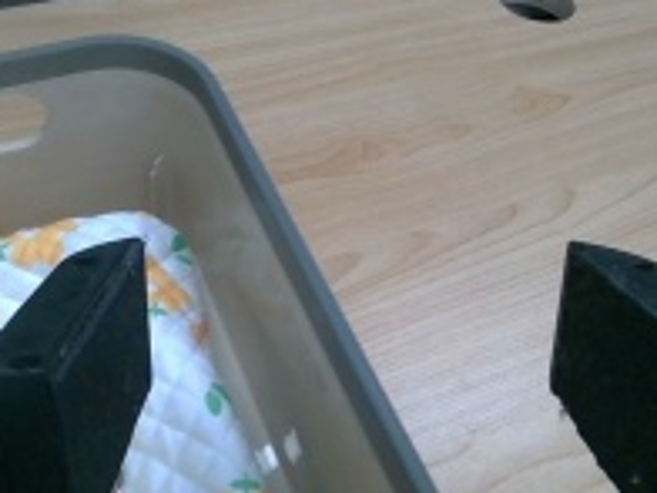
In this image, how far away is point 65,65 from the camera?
250 mm

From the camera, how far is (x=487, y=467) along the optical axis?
0.853ft

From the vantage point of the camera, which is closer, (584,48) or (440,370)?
(440,370)

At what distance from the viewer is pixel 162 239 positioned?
0.263 m

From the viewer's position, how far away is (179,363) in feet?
0.733

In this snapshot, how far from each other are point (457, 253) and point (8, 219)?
18.8 centimetres

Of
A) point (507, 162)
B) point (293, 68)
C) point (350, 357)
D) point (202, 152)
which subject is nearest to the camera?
point (350, 357)

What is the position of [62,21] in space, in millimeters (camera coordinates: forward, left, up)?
(405, 152, 128)

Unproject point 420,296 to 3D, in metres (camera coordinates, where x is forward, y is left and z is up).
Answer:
(0.307, -0.038, -0.021)

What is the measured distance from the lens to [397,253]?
32.1 cm

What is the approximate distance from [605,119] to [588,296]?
336mm

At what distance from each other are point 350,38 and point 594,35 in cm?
15.3

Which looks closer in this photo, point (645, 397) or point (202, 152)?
point (645, 397)

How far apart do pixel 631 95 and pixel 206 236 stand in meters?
0.273

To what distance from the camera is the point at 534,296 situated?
0.314 meters

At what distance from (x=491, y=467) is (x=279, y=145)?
18.0cm

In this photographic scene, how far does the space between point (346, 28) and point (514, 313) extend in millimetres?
210

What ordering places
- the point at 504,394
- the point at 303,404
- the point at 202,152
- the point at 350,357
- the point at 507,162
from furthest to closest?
the point at 507,162 > the point at 504,394 > the point at 202,152 > the point at 303,404 > the point at 350,357

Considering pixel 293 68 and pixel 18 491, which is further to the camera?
pixel 293 68

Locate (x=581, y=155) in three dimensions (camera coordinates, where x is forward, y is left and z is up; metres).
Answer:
(0.378, -0.128, 0.046)

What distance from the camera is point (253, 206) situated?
0.219 meters

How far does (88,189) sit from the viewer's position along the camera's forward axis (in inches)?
11.15

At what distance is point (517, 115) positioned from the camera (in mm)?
394
